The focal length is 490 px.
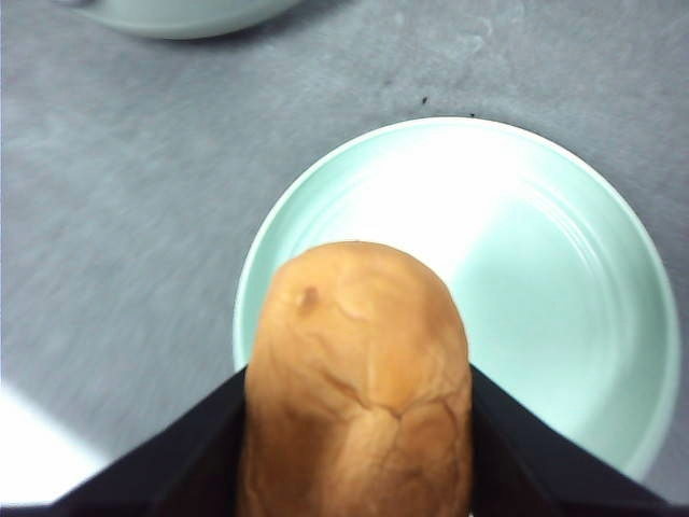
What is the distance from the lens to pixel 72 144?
294 mm

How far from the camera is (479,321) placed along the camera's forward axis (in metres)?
0.244

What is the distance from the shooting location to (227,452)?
91mm

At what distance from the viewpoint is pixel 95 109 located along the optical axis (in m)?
0.298

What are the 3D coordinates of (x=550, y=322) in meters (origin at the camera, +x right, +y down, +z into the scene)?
(0.097, 0.032, 0.240)

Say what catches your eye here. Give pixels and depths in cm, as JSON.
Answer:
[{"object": "green plate", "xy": [561, 281], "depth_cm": 24.4}, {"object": "potato", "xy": [362, 377], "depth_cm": 8.9}]

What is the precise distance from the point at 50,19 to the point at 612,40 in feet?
1.136

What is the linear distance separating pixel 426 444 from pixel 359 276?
1.38 inches

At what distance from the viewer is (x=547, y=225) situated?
0.821ft

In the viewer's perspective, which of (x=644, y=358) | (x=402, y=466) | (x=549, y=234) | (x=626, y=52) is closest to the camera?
(x=402, y=466)

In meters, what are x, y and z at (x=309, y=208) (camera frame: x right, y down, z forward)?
(-0.023, -0.025, 0.251)

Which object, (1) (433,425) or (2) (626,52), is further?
(2) (626,52)

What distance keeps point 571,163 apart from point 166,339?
225mm

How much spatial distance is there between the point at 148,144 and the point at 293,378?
0.242 m

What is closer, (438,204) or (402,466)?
(402,466)

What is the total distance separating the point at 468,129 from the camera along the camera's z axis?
0.810ft

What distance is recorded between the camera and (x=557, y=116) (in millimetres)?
269

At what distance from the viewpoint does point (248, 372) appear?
0.105m
